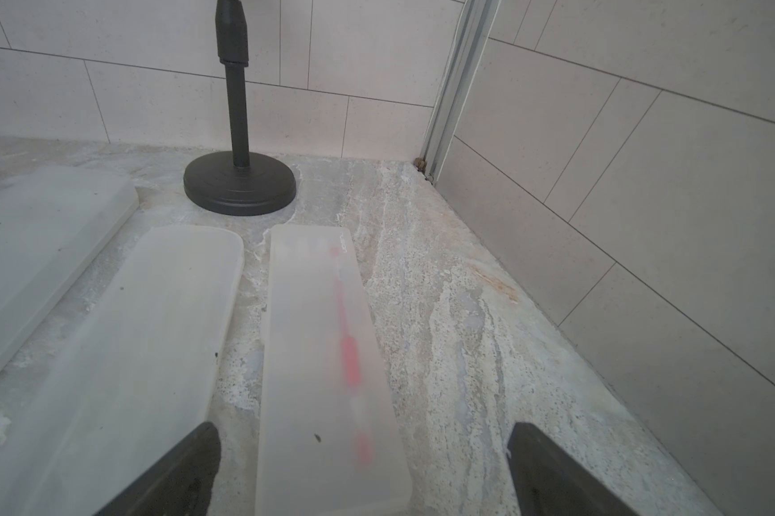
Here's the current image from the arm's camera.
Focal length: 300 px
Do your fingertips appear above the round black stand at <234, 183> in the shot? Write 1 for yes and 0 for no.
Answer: 0
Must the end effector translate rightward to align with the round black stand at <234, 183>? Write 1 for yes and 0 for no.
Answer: 0
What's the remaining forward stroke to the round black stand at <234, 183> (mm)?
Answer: 248 mm
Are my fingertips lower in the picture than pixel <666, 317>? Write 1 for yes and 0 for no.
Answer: 1
